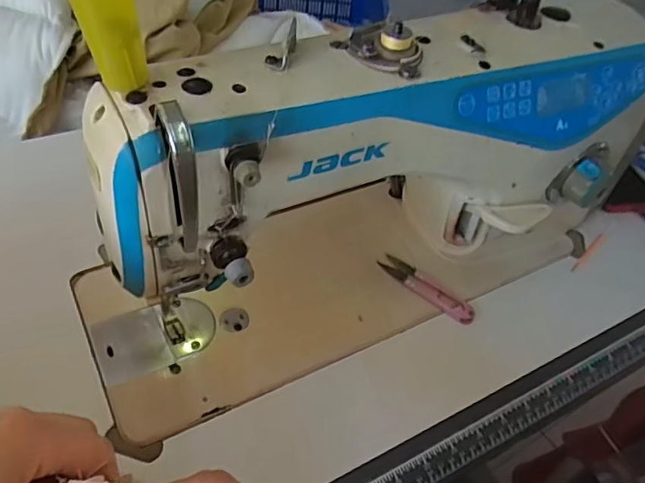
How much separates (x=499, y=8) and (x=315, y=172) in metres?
0.223

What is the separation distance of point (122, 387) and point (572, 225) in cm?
46.0

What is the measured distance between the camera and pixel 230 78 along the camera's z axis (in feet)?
1.092

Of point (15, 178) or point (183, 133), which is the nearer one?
point (183, 133)

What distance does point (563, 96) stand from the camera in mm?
417

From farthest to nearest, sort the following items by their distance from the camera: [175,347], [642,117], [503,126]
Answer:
[642,117]
[175,347]
[503,126]

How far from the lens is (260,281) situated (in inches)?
20.08

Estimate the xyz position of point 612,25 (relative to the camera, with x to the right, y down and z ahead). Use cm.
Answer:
(23.0, -17.2, 43.8)

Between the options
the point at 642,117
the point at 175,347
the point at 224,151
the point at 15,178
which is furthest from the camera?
the point at 15,178

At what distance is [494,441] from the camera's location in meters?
0.439

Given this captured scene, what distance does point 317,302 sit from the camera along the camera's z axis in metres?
0.499

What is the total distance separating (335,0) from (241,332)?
2081 mm

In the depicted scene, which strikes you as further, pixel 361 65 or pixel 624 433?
pixel 624 433

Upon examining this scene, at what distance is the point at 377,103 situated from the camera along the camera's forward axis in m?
0.350

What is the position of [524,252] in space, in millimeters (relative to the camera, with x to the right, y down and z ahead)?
(198, 10, 546)

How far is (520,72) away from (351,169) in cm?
13.9

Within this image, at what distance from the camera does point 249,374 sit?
444 millimetres

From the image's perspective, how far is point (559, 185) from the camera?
484 mm

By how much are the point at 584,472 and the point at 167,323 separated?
0.706 meters

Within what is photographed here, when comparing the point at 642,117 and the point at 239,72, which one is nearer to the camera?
the point at 239,72

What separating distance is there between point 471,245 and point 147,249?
309 millimetres

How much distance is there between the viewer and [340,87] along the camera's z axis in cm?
34.1

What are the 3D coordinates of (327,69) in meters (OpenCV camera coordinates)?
(0.003, -0.109, 0.349)
